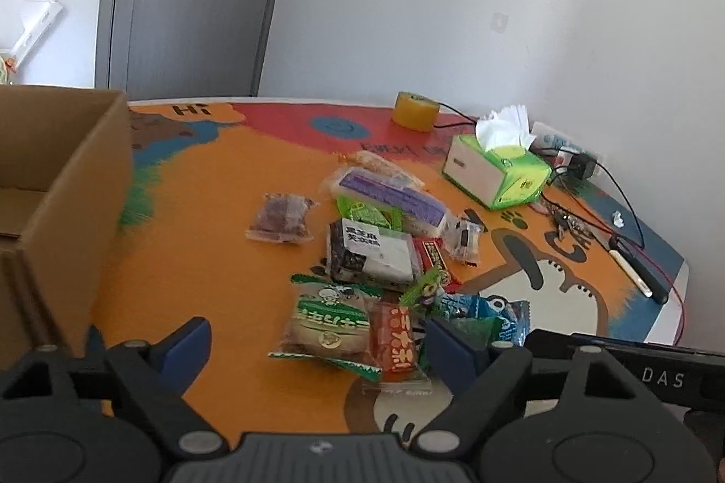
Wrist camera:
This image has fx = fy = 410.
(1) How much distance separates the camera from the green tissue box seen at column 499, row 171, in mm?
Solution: It's 449 mm away.
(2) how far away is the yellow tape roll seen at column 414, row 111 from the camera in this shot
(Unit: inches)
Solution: About 26.4 in from the camera.
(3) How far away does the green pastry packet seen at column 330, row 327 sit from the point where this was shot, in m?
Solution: 0.236 m from the camera.
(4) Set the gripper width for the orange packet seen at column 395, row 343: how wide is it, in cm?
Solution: Something like 2.7 cm.
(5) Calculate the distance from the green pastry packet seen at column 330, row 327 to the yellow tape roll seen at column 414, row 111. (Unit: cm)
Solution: Around 52.8 cm, point to point.
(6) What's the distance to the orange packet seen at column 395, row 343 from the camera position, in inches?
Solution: Estimated at 9.2 in.
